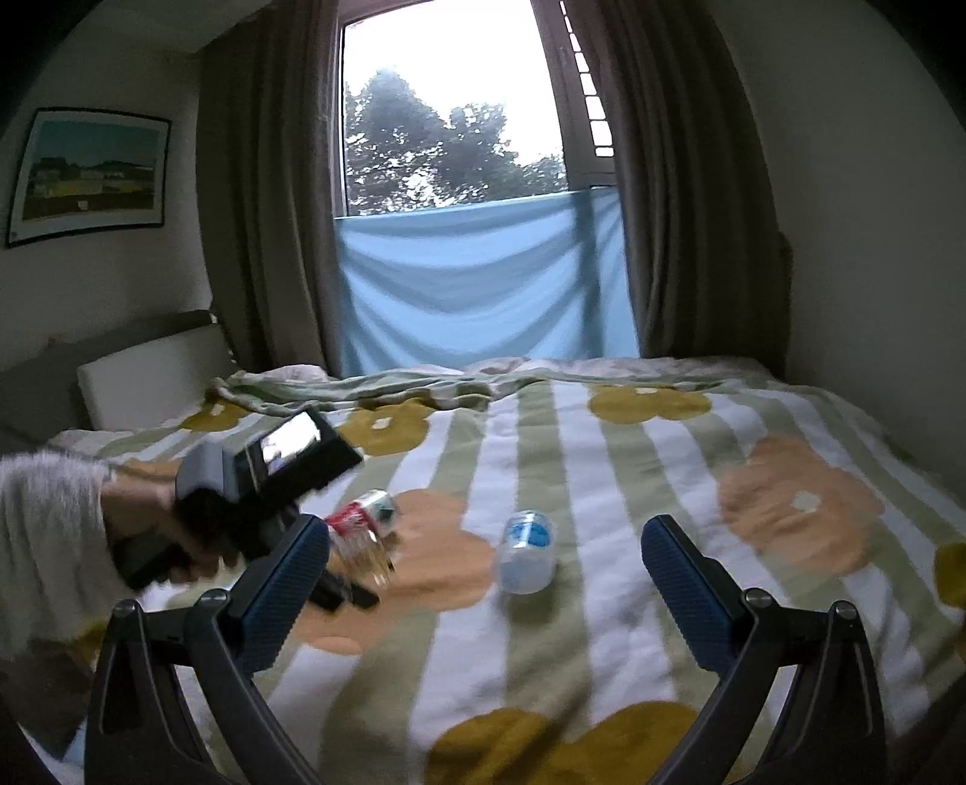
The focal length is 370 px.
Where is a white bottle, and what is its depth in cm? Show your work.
Position in the image: (524, 560)
Endpoints: (496, 552), (555, 552)
Size in pixels = 555 - 496 = 59 px
True size ≈ 5.6 cm
Depth = focal length × true size / size in pixels = 370 × 5.6 / 59 = 35.1 cm
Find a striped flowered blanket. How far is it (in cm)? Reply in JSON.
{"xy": [578, 680], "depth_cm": 23.1}
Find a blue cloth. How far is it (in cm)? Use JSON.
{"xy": [454, 287], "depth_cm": 124.8}
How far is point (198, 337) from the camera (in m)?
1.03
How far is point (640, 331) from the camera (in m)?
1.09
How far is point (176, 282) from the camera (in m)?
1.01
